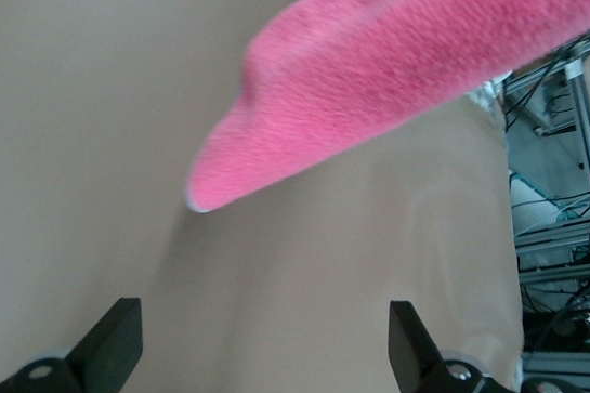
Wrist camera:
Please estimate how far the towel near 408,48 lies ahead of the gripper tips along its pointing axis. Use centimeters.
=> 3.9 cm
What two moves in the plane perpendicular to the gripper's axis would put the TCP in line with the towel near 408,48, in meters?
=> Right by 0.063 m / up by 0.107 m
